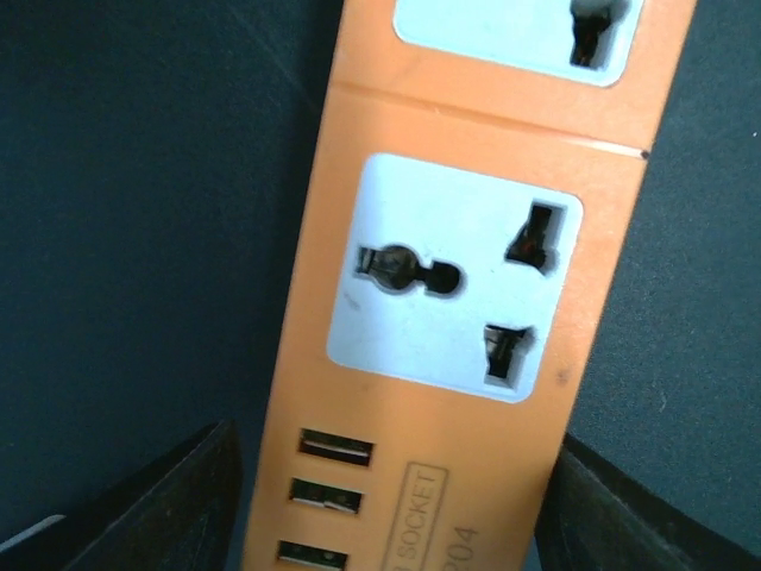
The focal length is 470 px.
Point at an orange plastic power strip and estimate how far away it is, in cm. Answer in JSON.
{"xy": [476, 123], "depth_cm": 6.9}
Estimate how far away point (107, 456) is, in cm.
11.5
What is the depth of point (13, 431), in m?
0.115
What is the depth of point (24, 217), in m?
0.105
